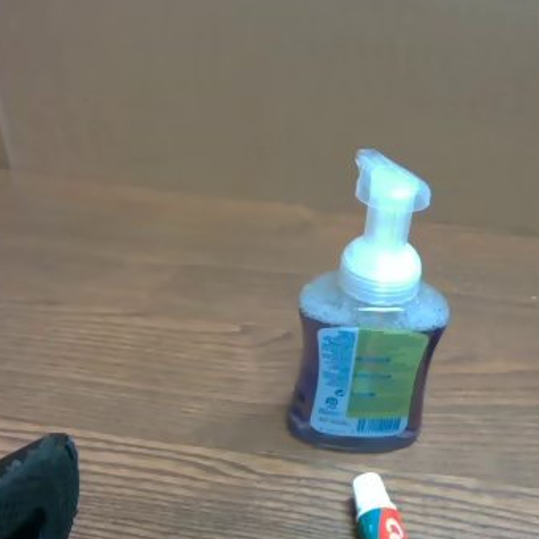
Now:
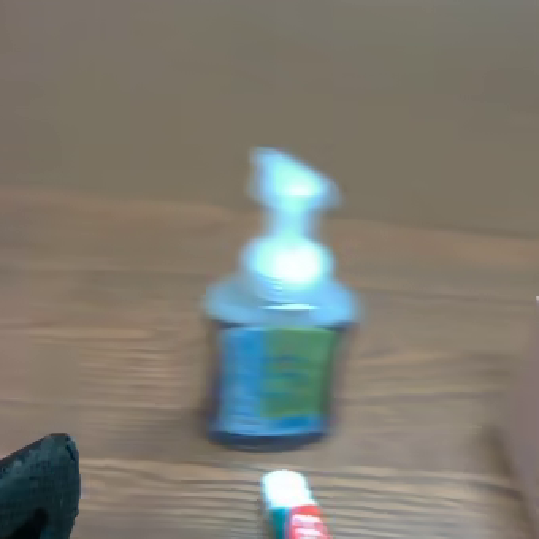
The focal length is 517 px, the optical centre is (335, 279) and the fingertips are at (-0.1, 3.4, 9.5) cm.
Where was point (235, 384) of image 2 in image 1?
[326, 383]
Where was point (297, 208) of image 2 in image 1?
[394, 211]
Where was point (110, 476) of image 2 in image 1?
[199, 463]
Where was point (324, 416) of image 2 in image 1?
[412, 421]
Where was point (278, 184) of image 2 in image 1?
[377, 186]
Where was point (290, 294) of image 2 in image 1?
[385, 296]
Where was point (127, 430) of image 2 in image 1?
[215, 421]
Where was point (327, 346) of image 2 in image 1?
[418, 350]
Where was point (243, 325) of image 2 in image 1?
[337, 325]
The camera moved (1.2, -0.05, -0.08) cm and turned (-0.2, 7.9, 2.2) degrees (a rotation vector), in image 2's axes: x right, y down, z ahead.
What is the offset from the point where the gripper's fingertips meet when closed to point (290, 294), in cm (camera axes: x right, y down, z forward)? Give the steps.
In image 1: (385, 296)
Lens distortion: small
Without the rotation = (385, 296) rotated by (0.2, -7.9, -2.2) degrees = (314, 294)
Disparity in x = 314 - 290 = 24 px
Pixels from centre = 314 - 335 = -21 px
Depth = (focal length * move right - pixels from centre * move ahead) / disparity = (517 * 1.2 - (-21) * (-0.08)) / 24 = (620.4 - 1.68) / 24 = 618.72 / 24 = 25.8 cm
Right of the camera = (x - centre x) * depth / focal length = (290 - 335) * 25.8 / 517 = -2.2 cm
Down from the camera = (y - centre y) * depth / focal length = (294 - 279) * 25.8 / 517 = 0.7 cm
Offset = (right, down, depth) - fingertips = (-2.2, 0.7, 25.8) - (-0.1, 3.4, 9.5) = (-2.1, -2.7, 16.3) cm
If I closed now, would that point be between the fingertips? no
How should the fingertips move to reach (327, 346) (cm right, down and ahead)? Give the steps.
In image 1: (418, 350)
Lens distortion: small
Without the rotation = (418, 350) rotated by (0.2, -7.9, -2.2) degrees = (349, 345)
Disparity in x = 349 - 327 = 22 px
Pixels from centre = 349 - 335 = 14 px
Depth = (focal length * move right - pixels from centre * move ahead) / disparity = (517 * 1.2 - 14 * (-0.08)) / 22 = (620.4 - (-1.12)) / 22 = 621.52 / 22 = 28.3 cm
Right of the camera = (x - centre x) * depth / focal length = (327 - 335) * 28.3 / 517 = -0.4 cm
Down from the camera = (y - centre y) * depth / focal length = (346 - 279) * 28.3 / 517 = 3.7 cm
Offset = (right, down, depth) - fingertips = (-0.4, 3.7, 28.3) - (-0.1, 3.4, 9.5) = (-0.3, 0.3, 18.8) cm
If I closed now, would that point be between the fingertips? no
